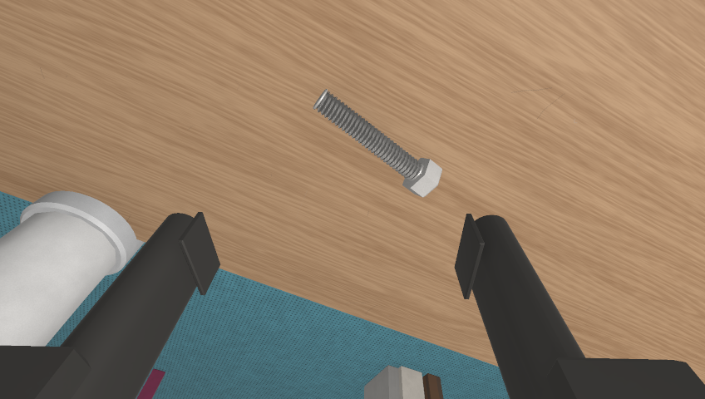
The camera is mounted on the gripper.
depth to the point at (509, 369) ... 7cm
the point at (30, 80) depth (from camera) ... 23cm
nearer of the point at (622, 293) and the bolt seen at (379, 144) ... the bolt seen at (379, 144)
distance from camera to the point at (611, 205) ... 26cm
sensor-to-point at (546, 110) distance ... 22cm
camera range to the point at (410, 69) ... 21cm
